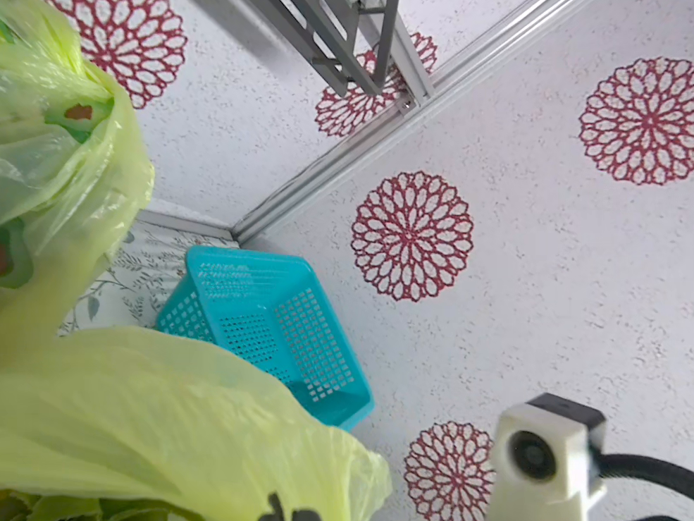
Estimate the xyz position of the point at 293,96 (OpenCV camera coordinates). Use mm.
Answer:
(-77, -208, 643)

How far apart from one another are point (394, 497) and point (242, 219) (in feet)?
1.748

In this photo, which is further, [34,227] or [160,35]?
[160,35]

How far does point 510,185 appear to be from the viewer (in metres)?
0.759

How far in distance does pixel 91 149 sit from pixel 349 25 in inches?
11.43

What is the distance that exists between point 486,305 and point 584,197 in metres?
0.201

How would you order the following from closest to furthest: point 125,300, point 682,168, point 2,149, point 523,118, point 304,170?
point 2,149 < point 125,300 < point 682,168 < point 523,118 < point 304,170

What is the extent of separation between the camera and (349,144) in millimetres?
834

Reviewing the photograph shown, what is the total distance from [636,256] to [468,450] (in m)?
0.361

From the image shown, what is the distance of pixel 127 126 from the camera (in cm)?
26.8

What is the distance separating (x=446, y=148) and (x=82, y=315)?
591 millimetres

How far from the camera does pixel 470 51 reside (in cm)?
75.3

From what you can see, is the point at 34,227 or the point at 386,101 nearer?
the point at 34,227

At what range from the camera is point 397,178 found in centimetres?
82.8

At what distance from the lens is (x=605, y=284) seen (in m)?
0.705

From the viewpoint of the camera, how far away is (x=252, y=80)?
0.573 meters

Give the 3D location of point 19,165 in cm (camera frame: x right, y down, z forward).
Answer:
(-16.1, -4.4, 21.8)

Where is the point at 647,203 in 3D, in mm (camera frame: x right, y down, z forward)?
(405, -72, 690)

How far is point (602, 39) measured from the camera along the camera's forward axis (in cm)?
71.8

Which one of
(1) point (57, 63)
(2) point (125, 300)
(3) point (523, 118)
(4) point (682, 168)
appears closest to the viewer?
(1) point (57, 63)

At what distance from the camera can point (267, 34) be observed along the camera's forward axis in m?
0.523

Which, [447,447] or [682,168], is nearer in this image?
[682,168]

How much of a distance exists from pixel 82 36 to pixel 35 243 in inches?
10.02
